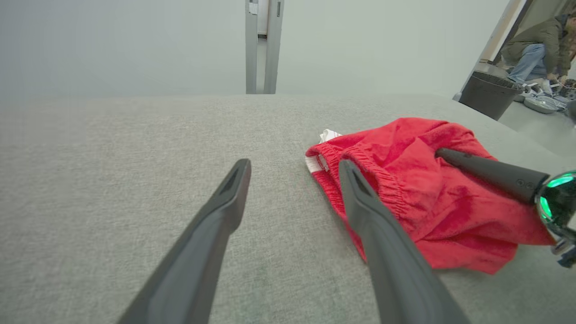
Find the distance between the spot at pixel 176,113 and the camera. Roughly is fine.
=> 30 cm
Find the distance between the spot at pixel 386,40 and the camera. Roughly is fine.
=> 75 cm
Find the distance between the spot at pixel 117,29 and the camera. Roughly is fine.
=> 50 cm
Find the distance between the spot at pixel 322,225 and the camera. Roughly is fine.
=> 18 cm
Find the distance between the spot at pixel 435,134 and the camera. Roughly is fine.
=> 22 cm
